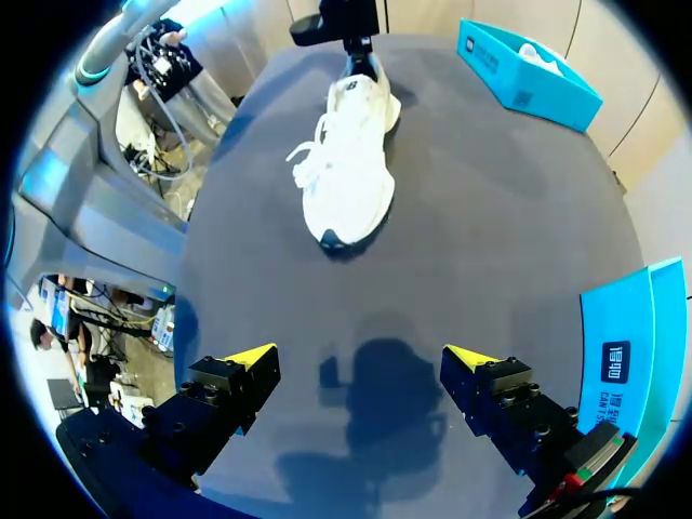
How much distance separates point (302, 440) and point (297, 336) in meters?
0.14

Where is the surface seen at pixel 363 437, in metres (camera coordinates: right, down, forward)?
(0.003, 0.200, 0.211)

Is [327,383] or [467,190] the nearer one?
[327,383]

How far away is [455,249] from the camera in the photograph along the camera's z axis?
263mm

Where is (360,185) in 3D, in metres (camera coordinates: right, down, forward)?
(-0.001, -0.085, 0.229)

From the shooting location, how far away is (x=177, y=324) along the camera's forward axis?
275 mm

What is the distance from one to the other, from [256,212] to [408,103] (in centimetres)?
34.5

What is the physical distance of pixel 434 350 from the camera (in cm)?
23.3

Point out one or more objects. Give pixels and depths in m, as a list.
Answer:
- sneaker (348, 162): 0.230 m

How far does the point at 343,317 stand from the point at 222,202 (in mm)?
286

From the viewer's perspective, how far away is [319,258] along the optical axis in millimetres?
279

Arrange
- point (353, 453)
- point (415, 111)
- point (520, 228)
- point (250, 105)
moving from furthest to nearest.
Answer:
point (250, 105), point (415, 111), point (520, 228), point (353, 453)

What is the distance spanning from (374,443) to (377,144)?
0.35 metres

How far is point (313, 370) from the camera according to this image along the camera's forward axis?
24.1cm

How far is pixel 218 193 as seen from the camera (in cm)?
33.7

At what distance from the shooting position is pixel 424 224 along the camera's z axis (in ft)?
0.91

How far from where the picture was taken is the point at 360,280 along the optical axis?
265 millimetres

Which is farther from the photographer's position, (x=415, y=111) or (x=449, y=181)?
(x=415, y=111)
